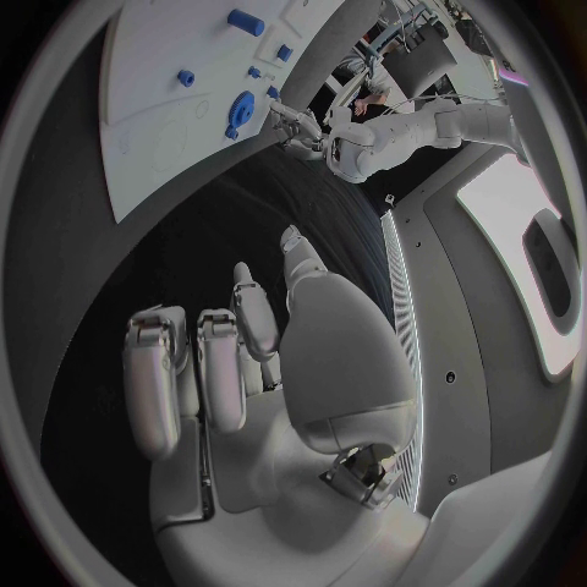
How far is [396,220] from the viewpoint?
2569mm

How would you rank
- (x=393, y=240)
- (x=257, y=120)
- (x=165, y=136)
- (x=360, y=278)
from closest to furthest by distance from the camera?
(x=165, y=136)
(x=257, y=120)
(x=360, y=278)
(x=393, y=240)

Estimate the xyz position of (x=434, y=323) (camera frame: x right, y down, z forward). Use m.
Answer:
(1.377, 0.228, 1.184)

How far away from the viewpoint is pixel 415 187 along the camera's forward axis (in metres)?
2.456

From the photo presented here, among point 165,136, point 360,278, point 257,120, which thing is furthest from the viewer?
point 360,278

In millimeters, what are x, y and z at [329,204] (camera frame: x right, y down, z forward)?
(402, -700, 1508)

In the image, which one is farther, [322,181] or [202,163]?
[322,181]

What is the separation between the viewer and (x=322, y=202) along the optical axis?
4.677ft

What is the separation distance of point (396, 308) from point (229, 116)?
2003 millimetres

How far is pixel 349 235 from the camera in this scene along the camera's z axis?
1577 mm

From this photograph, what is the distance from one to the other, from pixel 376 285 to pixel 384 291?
0.229 m

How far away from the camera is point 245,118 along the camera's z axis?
222mm

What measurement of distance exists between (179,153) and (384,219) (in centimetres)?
357.0

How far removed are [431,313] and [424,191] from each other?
2.116m

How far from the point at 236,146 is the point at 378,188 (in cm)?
340.3

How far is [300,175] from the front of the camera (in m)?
1.323

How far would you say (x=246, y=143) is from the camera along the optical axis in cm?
35.8

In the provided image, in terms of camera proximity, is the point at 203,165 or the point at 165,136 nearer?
the point at 165,136

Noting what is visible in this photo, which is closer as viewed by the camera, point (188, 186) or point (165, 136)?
point (165, 136)

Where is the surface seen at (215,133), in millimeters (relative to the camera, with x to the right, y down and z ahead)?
(-124, -218, 215)

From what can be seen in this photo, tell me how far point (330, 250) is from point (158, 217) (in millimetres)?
1190

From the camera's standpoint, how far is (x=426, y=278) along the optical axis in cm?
149.7

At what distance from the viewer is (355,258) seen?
151.0 centimetres
